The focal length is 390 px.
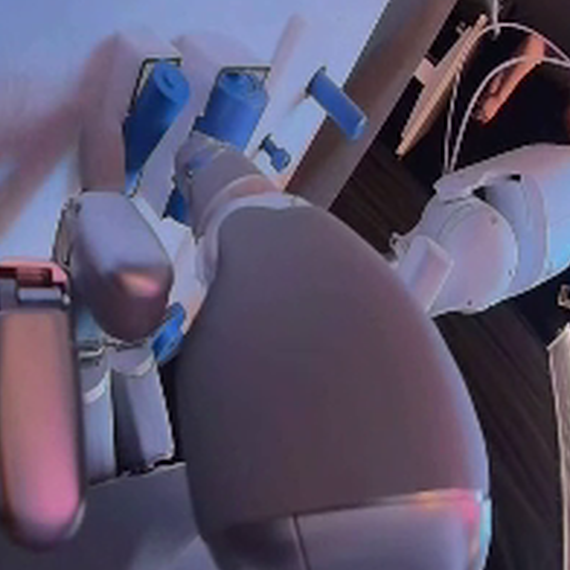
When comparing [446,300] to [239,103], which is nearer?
[239,103]

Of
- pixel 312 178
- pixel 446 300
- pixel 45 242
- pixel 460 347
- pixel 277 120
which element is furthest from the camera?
pixel 460 347

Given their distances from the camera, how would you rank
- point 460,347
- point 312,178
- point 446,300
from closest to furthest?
1. point 446,300
2. point 312,178
3. point 460,347

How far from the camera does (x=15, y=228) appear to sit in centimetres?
11.7

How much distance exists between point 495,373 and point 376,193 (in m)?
1.031

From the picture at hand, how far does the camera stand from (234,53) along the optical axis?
0.146 m

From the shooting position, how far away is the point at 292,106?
0.249m

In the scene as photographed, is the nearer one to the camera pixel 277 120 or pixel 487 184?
pixel 277 120

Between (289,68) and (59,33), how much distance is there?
5.78 inches

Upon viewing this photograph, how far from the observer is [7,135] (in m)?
0.090

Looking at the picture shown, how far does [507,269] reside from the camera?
366 millimetres

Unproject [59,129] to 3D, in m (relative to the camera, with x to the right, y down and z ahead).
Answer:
(-0.072, -0.041, 0.107)

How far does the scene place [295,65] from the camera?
8.40 inches

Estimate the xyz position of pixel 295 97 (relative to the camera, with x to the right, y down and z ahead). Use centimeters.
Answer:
(1.0, -9.7, 24.5)

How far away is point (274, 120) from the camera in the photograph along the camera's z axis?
240 mm

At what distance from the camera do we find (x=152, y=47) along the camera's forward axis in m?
0.110

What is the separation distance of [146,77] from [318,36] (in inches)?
5.89

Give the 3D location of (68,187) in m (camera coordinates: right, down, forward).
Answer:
(-0.081, -0.029, 0.129)

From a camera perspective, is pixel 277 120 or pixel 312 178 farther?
pixel 312 178

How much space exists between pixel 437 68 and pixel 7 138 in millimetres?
1766

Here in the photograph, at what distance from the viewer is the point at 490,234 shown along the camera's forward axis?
35.9 centimetres

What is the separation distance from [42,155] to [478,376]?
2.125m

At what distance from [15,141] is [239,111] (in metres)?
0.082
